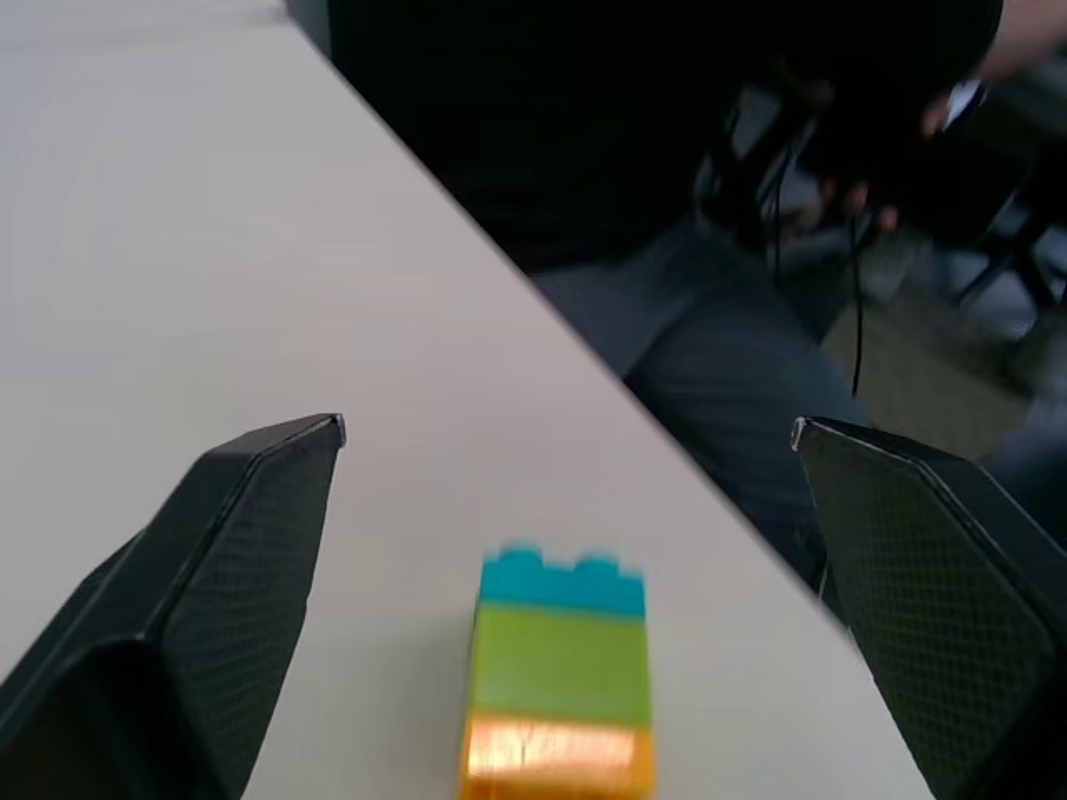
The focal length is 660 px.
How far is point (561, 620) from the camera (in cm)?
11.7
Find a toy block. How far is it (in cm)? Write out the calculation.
Position in the image: (557, 692)
Endpoints: (473, 657), (647, 673)
Size in pixels = √((647 - 473)² + (673 - 657)²) = 175 px
True size ≈ 3.1 cm
Distance = focal length × true size / size in pixels = 660 × 3.1 / 175 = 11.7 cm
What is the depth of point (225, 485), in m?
0.069
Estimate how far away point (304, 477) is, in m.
0.087
